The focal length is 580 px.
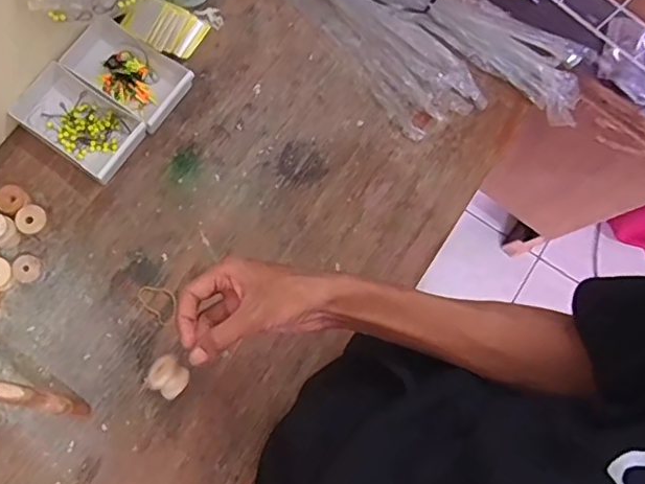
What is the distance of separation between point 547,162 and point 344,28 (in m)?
0.516

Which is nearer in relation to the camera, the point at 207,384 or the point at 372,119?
the point at 207,384

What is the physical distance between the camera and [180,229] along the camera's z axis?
66.6 cm

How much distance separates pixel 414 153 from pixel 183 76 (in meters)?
0.293

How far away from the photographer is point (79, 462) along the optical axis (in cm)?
59.8

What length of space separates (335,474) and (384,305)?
0.436ft

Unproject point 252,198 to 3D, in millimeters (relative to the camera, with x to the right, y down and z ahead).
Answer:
(-85, -52, 683)

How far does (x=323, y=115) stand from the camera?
722 millimetres

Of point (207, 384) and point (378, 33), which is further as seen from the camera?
point (378, 33)

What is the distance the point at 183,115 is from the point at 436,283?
1.018 m

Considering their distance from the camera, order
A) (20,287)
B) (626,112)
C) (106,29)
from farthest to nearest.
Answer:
1. (626,112)
2. (106,29)
3. (20,287)

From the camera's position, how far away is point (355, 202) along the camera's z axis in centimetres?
70.3

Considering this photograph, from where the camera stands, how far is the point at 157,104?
2.261 ft

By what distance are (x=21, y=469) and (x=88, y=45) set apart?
49.7 cm

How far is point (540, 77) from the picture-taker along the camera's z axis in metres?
0.724

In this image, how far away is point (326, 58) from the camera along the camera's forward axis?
0.732 m

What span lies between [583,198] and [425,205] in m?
0.516

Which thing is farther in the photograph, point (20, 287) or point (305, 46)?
point (305, 46)

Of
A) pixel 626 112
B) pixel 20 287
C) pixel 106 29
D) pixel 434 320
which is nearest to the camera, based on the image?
pixel 434 320

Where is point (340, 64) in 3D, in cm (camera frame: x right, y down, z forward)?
(1.9, -22.2, 73.0)

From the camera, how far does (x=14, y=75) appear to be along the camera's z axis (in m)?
0.609

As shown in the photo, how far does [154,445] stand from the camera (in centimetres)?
61.1

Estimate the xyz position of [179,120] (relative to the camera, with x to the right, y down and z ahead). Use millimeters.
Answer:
(-176, -148, 694)
